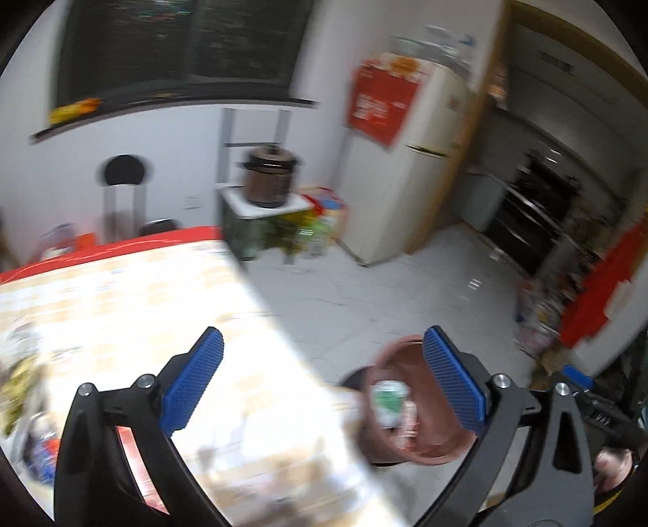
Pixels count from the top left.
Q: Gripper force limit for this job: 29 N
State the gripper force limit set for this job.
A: 29 N
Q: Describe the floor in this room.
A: The floor is pale and shiny, with faint grey marbling.
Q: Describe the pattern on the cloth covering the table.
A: pale yellow and white checks
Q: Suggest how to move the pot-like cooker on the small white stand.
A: keep it upright and level
Q: In this picture, how far from the camera is the counter seen at (122, 308)? Reply in plain English.
A: 0.29 m, roughly.
Q: Find the depth of the spot at (209, 420). Reply in plain English.
A: It's 0.23 m away.
